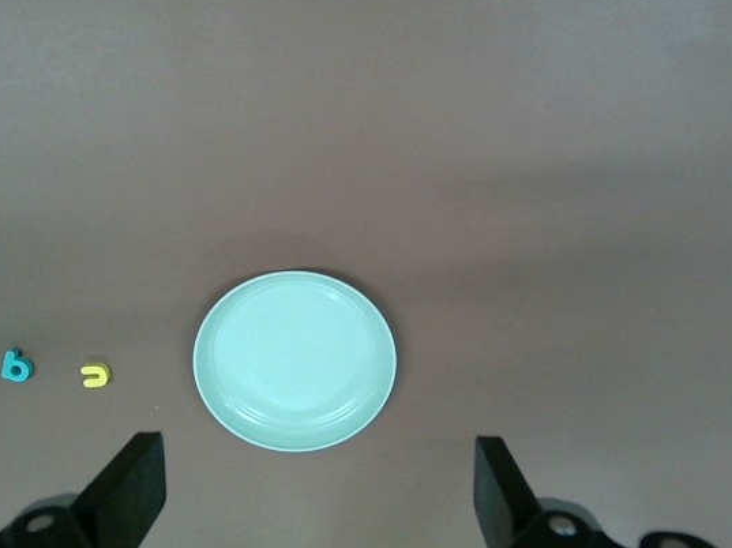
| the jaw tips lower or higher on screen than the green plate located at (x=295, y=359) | Lower |
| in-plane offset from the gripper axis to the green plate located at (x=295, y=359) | Left by 0.051 m and down by 0.088 m |
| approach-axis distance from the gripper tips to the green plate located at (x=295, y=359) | 0.366 m |
